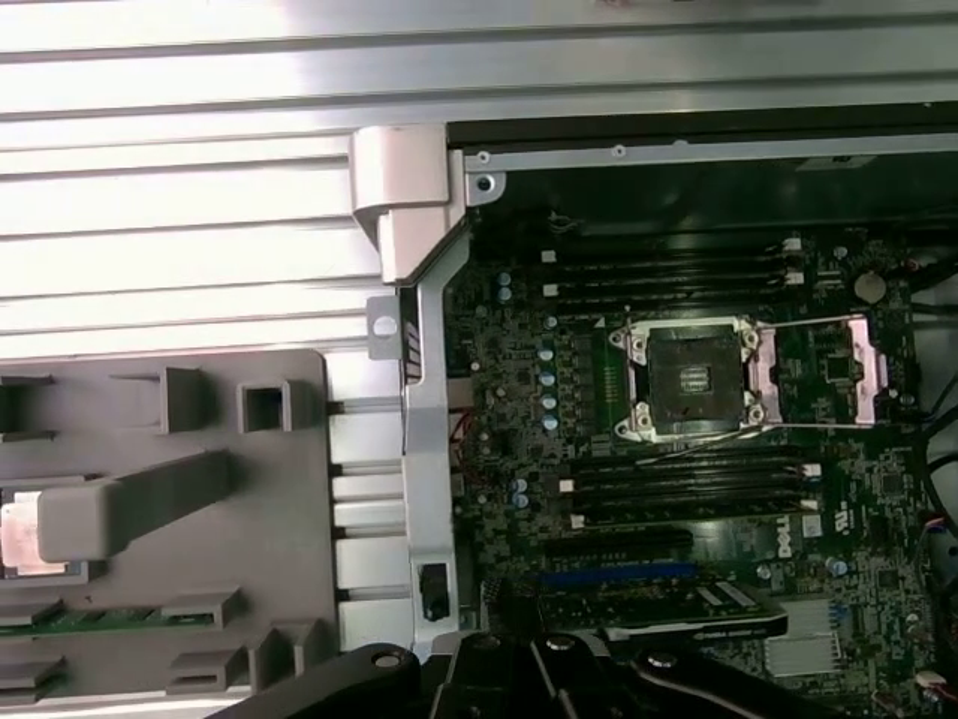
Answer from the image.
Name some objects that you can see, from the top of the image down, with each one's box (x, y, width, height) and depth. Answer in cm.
green computer motherboard: [446, 222, 491, 494]; 36.3 cm
CPU socket: [609, 318, 172, 124]; 36.2 cm
gray plastic panel: [0, 349, 337, 348]; 37.0 cm

